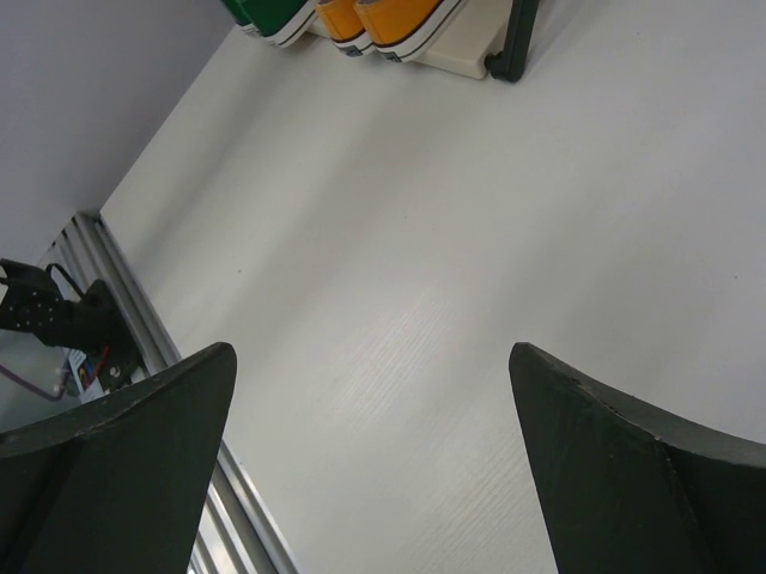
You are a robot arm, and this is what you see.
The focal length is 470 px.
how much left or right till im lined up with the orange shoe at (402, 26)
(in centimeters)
2.5 centimetres to the right
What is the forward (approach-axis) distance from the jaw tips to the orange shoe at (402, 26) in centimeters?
41.8 centimetres
